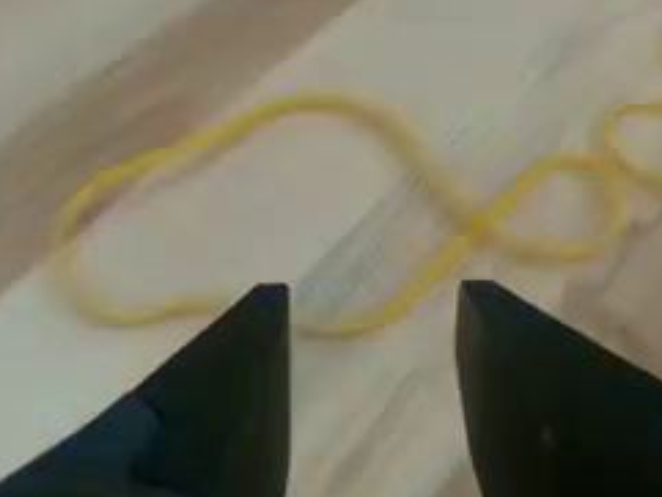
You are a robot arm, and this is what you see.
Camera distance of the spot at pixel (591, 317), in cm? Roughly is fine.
approximately 22 cm

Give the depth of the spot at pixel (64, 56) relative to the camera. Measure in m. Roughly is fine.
approximately 0.22 m

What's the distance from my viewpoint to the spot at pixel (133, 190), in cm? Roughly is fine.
approximately 21 cm

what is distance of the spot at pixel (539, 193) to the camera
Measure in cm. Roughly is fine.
approximately 23 cm

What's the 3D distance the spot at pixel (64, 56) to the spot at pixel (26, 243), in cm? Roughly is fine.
approximately 5 cm

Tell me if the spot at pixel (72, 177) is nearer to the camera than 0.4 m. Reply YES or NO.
YES

